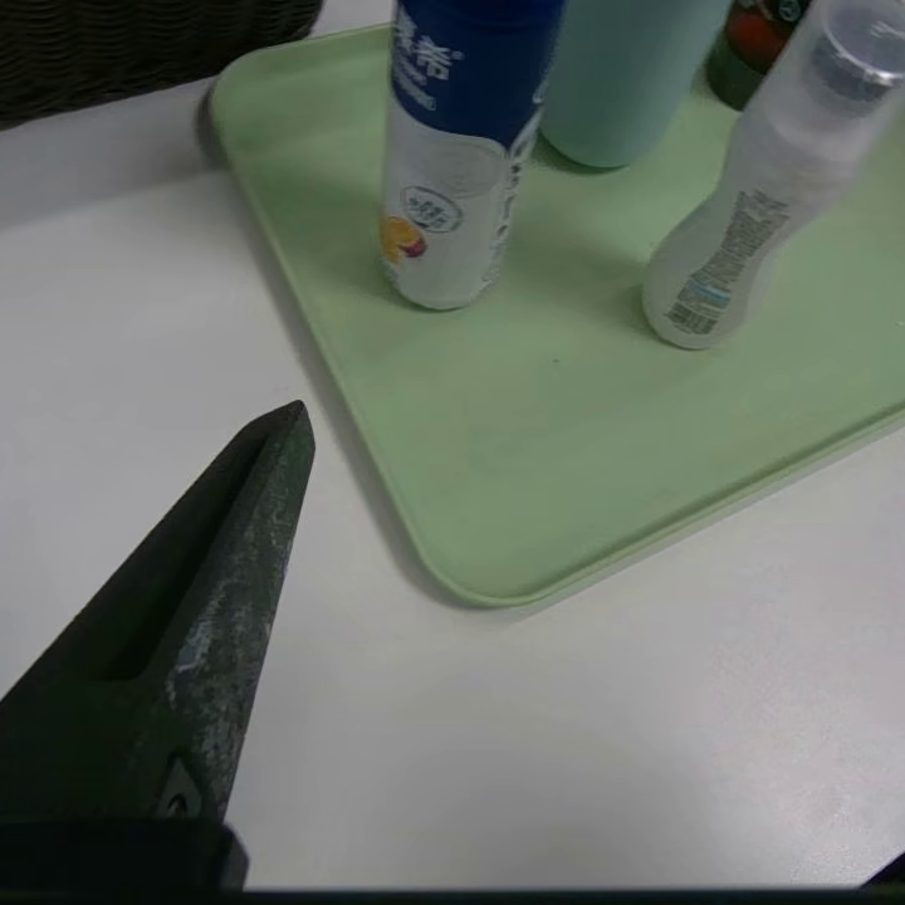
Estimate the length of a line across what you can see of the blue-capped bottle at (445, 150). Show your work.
True size ≈ 4.6 cm
Edge pixels: (386, 147), (527, 156)
Size in pixels = sqrt((527 - 386)^2 + (156 - 147)^2) = 141 px
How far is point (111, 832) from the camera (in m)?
0.060
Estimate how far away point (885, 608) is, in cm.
33.1
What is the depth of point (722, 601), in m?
0.318
